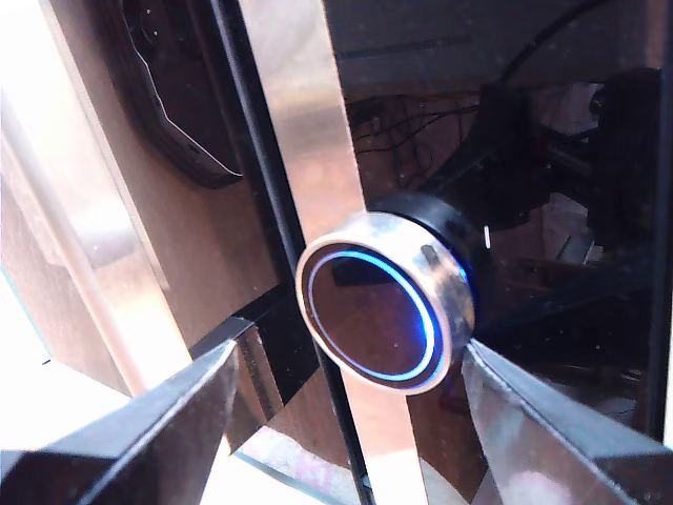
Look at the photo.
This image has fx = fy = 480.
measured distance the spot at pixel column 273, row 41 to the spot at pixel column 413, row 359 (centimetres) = 9
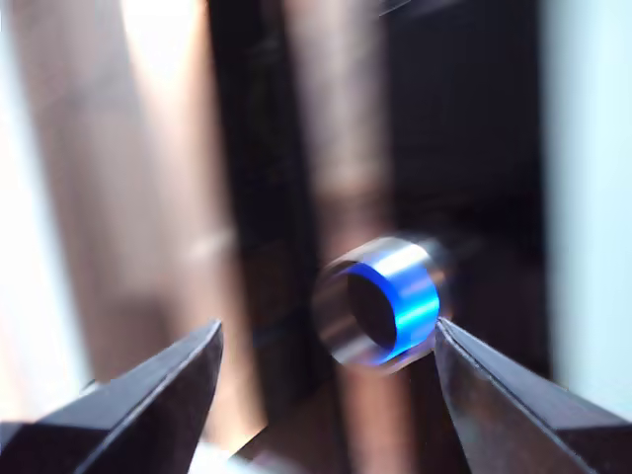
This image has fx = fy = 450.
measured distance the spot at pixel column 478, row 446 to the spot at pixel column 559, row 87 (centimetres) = 11
